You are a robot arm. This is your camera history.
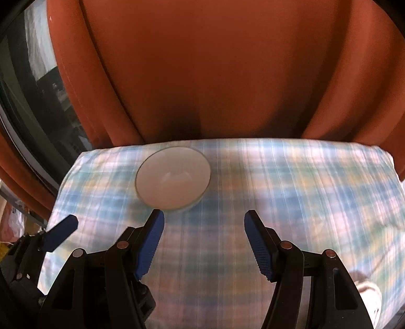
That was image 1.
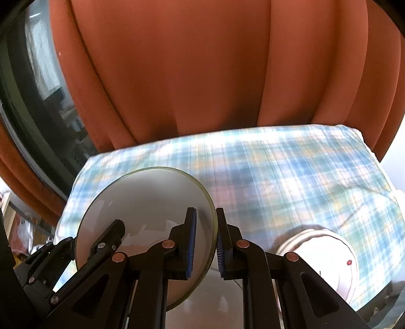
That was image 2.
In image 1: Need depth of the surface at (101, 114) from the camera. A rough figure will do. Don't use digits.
Three hundred sixteen millimetres.

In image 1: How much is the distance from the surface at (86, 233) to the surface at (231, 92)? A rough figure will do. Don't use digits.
Four hundred fourteen millimetres.

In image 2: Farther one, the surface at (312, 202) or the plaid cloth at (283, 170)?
The plaid cloth at (283, 170).

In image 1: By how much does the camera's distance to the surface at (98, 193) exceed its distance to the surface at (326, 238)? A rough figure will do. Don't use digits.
One hundred millimetres.

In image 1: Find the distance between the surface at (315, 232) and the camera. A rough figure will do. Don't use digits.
Two hundred twenty-three millimetres.

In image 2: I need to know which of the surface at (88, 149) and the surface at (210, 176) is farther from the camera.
The surface at (88, 149).

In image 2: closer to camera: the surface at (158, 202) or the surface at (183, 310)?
The surface at (158, 202).

